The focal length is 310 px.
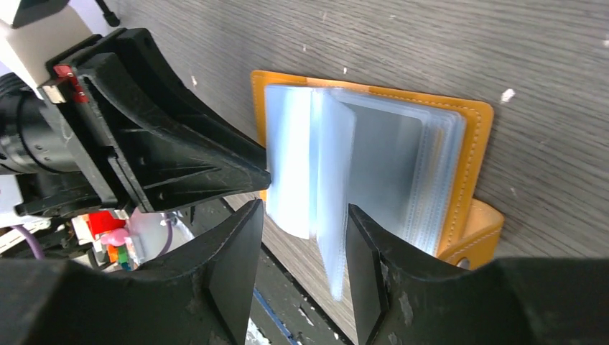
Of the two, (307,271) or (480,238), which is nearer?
(480,238)

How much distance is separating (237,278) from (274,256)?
0.183 m

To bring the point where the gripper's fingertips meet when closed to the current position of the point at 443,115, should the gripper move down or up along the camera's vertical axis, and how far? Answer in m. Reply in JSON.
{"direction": "up", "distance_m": 0.041}

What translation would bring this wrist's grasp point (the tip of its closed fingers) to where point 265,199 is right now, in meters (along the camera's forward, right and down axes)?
(0.114, -0.032, 0.005)

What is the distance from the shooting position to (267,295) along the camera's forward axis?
30.6 cm

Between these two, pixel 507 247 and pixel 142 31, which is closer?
pixel 507 247

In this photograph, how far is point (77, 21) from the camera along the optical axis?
0.169 meters

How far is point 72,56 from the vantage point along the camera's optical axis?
15.6 centimetres

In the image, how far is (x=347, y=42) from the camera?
16.4 centimetres

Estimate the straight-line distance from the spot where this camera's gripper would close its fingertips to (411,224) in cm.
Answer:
5.5

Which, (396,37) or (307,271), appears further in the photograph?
(307,271)

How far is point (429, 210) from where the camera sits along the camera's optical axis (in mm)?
142

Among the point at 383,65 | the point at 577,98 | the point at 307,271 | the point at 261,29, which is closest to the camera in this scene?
the point at 577,98

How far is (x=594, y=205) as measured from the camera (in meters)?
0.105

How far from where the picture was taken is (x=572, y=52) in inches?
3.93

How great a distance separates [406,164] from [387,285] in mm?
84

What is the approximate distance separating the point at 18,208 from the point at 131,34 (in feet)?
0.846

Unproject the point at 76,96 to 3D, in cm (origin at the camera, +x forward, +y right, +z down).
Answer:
(15.9, -11.9, -4.0)

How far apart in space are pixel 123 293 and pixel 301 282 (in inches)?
8.79

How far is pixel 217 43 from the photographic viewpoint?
261 mm

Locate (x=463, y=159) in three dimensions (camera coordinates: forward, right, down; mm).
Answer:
(131, 66, -6)

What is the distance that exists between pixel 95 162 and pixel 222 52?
0.135m

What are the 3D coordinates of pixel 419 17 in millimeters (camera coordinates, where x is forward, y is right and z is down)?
(133, 49, -67)

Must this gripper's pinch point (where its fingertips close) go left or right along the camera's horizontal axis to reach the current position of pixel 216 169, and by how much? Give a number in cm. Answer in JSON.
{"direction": "left", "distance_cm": 5.5}

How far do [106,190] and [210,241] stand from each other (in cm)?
13.1

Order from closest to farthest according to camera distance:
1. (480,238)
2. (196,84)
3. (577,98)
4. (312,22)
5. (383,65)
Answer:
(577,98), (480,238), (383,65), (312,22), (196,84)

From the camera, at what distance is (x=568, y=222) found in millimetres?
111
